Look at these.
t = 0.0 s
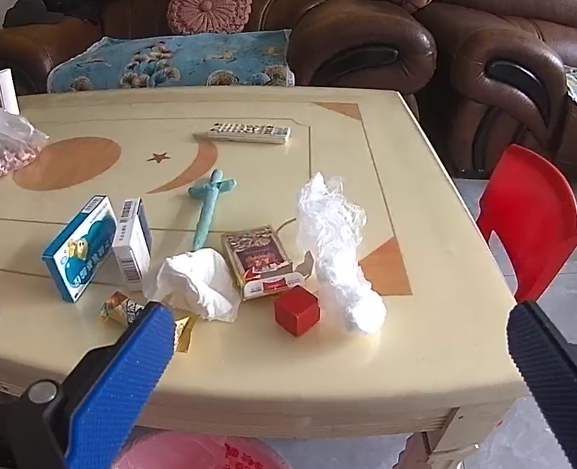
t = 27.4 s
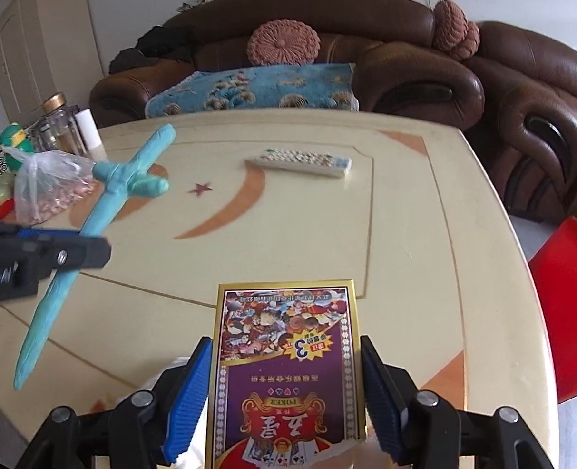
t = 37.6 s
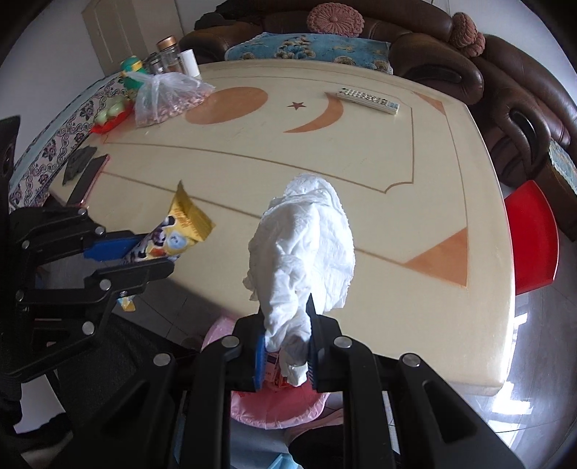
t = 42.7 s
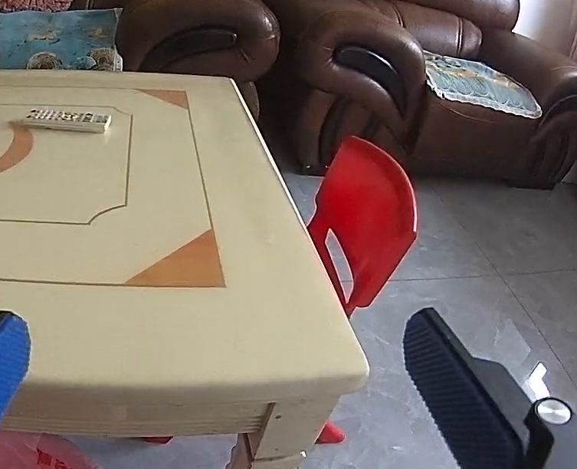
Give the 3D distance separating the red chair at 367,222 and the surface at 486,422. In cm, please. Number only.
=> 64.9
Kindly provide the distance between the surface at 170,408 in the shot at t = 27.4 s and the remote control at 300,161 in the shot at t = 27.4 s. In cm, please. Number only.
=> 39.5
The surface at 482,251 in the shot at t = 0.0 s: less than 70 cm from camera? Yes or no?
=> Yes.
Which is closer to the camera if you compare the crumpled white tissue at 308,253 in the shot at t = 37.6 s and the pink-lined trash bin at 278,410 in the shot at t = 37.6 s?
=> crumpled white tissue
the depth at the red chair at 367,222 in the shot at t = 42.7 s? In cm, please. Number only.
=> 73.0
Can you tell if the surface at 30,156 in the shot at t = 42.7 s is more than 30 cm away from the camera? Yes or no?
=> Yes.
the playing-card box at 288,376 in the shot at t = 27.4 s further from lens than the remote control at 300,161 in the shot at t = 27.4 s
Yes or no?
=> No.
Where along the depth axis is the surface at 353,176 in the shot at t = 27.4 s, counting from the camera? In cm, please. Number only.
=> 42.3
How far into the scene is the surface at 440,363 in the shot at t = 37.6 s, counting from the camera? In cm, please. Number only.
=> 17.5
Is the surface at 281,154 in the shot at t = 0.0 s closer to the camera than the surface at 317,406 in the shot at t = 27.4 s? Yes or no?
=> No.
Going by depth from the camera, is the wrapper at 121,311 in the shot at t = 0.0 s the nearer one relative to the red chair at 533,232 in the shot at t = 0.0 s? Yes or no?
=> Yes.
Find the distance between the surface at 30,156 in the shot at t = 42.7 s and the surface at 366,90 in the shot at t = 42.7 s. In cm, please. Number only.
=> 119.1
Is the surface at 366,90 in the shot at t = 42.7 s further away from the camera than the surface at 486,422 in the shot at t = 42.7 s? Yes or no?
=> Yes.
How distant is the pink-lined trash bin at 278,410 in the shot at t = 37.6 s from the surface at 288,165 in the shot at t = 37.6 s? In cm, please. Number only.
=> 45.6
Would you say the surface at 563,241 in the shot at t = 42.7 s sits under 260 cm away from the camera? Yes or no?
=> Yes.
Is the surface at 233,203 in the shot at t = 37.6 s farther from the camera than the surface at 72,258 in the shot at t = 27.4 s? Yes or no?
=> Yes.
